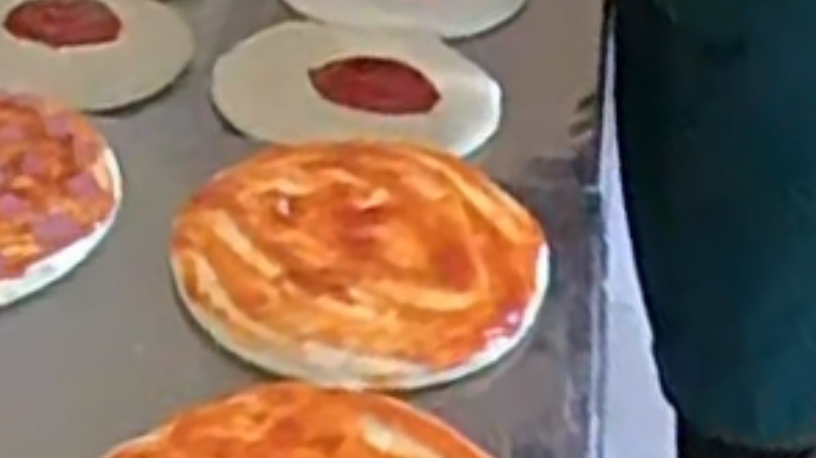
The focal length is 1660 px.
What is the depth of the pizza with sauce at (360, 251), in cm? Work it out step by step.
Endpoints: (169, 265), (550, 265)
True span: about 21.1 cm
Span in pixels = 550 - 169 = 381 px
Distance from the camera = focal length * true span / span in pixels = 1660 * 21.1 / 381 = 91.9 cm
